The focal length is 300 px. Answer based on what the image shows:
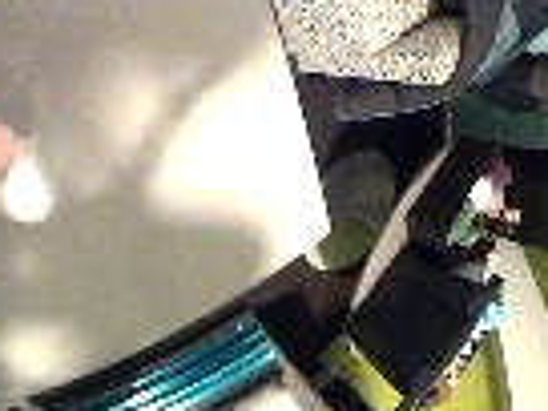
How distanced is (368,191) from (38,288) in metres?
1.515

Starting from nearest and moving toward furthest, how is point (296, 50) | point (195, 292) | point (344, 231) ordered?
1. point (195, 292)
2. point (296, 50)
3. point (344, 231)

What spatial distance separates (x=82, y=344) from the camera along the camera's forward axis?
176 millimetres

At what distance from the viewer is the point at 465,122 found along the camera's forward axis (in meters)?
1.806

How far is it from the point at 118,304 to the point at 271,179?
0.127 metres

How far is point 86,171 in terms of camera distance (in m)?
0.135

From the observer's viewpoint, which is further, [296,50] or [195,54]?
[296,50]

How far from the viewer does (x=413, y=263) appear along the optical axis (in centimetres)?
88.0

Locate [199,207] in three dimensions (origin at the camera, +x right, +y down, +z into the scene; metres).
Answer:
(-0.044, 0.002, 0.179)

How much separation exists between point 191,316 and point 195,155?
119 millimetres

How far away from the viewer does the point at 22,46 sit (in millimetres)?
93

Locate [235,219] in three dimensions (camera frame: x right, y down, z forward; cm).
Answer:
(-2.4, 1.0, 19.7)

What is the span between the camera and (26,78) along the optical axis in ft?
0.331

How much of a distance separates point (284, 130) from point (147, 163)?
88 millimetres

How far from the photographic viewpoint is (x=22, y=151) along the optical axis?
4.47 inches

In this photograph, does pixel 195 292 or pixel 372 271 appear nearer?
pixel 195 292

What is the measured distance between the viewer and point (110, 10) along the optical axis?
10.7 centimetres

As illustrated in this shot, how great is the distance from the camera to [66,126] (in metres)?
0.121

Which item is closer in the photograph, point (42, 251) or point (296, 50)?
point (42, 251)

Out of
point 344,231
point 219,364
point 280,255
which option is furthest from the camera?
point 344,231

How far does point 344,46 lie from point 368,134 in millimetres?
802

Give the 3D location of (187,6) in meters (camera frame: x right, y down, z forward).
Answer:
(-0.043, -0.099, 0.125)

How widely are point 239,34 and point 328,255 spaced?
1.480 m
